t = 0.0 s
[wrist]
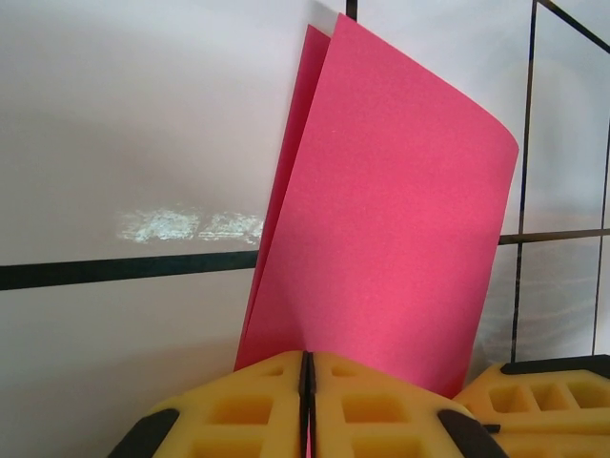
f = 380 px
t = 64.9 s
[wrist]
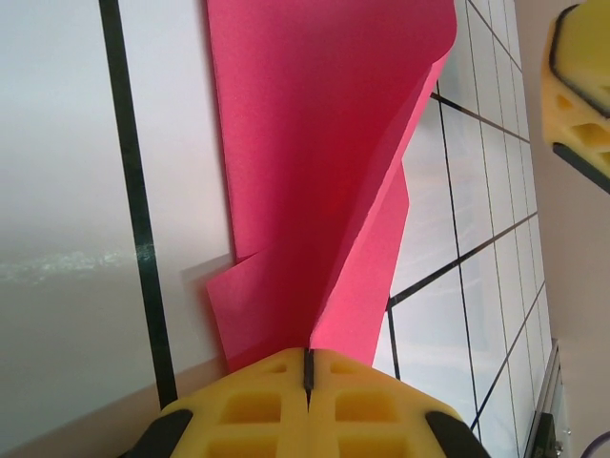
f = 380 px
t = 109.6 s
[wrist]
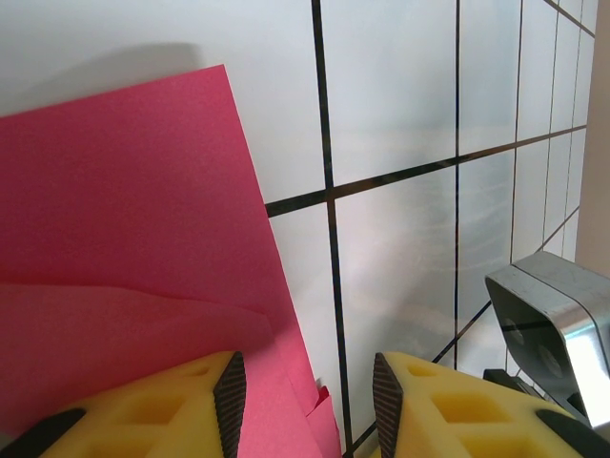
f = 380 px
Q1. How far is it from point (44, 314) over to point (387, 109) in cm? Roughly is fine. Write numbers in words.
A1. twelve centimetres

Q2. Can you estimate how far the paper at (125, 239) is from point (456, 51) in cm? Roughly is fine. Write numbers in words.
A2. seventeen centimetres

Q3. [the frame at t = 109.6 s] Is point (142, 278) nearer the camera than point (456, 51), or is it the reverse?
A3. point (142, 278)

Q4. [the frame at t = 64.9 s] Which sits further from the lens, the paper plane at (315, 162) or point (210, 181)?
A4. the paper plane at (315, 162)

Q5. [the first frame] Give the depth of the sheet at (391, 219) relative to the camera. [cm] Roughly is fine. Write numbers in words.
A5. eleven centimetres

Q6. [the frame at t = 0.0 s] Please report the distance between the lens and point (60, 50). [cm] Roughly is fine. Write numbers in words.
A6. six centimetres

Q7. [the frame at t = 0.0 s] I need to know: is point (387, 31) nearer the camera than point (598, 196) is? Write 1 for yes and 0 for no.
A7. 1

